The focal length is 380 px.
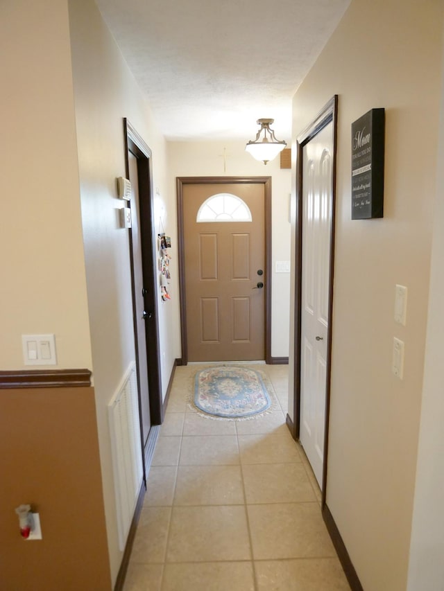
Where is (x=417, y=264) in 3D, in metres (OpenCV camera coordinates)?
(0.55, -0.09, 1.06)

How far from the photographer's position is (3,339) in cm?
134

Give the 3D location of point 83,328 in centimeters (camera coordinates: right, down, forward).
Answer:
(-49, 12, 133)

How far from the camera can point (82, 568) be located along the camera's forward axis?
1462 mm

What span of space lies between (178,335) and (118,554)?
2668mm

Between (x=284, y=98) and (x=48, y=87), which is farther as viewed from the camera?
(x=284, y=98)

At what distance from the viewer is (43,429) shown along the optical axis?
1376mm

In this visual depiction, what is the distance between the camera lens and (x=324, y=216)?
77.5 inches

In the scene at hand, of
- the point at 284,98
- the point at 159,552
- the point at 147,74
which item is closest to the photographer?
the point at 159,552

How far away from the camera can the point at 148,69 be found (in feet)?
6.95

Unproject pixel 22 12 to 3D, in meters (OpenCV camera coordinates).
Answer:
(-0.62, -0.88, 1.18)

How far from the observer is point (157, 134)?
3166mm

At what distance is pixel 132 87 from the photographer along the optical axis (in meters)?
2.17

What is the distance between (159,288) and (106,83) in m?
1.63

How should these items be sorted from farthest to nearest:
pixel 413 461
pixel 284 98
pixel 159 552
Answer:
pixel 284 98
pixel 159 552
pixel 413 461

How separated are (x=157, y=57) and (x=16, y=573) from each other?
2.43 m

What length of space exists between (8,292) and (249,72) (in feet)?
5.81

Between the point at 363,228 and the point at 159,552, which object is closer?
the point at 363,228

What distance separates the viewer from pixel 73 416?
137 centimetres

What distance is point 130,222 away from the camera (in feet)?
6.57

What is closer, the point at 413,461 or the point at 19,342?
the point at 413,461

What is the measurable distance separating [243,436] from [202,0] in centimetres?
258

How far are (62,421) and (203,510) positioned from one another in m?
1.12
